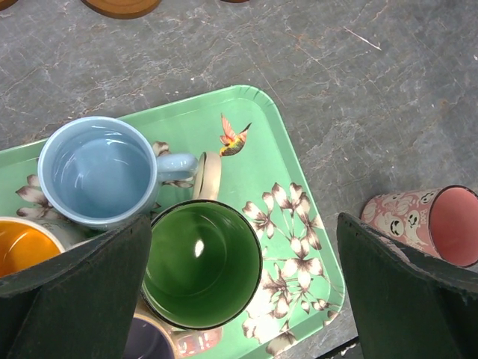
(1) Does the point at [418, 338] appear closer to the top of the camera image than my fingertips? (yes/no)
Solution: no
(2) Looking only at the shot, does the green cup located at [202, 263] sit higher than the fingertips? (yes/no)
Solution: no
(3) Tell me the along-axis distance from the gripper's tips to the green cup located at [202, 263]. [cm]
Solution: 6.6
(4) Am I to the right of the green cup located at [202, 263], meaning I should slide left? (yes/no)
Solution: yes
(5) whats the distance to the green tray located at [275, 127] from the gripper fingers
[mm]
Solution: 271
